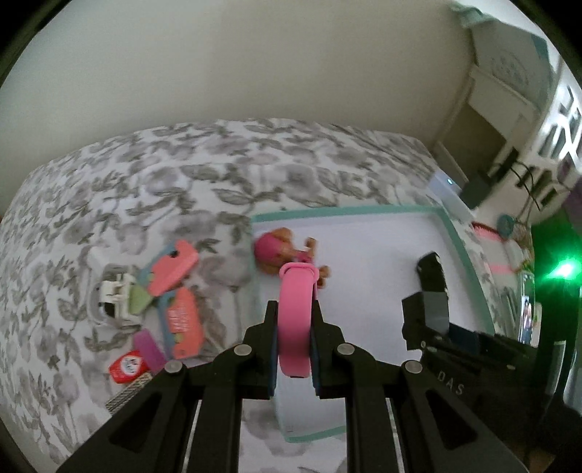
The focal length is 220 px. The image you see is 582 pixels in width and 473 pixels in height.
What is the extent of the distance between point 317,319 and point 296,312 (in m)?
0.012

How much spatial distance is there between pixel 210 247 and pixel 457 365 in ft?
0.851

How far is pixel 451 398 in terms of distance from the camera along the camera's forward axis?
46 millimetres

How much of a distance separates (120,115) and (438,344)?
686 mm

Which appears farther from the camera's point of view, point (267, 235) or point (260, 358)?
point (267, 235)

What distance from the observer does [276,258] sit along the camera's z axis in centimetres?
21.7

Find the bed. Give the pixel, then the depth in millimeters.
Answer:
[146,175], 302 millimeters

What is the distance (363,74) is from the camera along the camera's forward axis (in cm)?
36.2

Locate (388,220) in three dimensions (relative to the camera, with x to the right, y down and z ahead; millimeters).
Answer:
(140, -43, 295)

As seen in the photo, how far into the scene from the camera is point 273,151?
0.352m

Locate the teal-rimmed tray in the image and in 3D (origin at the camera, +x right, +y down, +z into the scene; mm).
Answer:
(364,210), at (95, -50, 272)

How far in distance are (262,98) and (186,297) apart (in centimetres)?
42.9

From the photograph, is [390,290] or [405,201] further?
[405,201]

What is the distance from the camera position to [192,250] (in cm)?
22.7

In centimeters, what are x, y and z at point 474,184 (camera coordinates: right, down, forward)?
(31.8, -11.3, 27.6)

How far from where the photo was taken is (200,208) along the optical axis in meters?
0.278

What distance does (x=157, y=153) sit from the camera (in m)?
0.335

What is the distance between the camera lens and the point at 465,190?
0.299 m

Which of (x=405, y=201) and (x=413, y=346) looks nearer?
(x=413, y=346)
